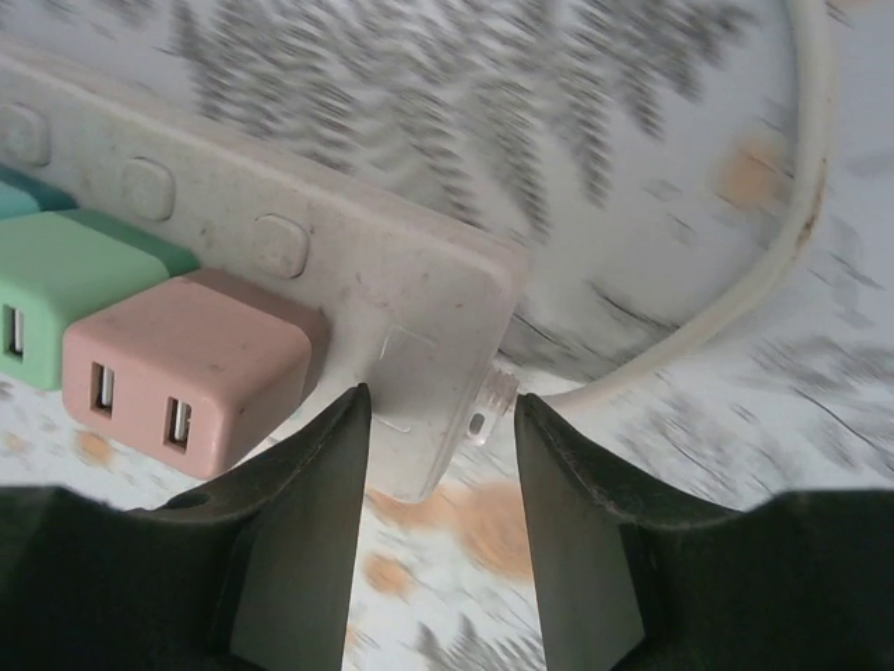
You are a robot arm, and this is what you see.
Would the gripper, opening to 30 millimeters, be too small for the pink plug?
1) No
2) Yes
2)

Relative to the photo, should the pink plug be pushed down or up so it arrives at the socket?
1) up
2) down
1)

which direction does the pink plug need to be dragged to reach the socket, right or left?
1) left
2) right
2)

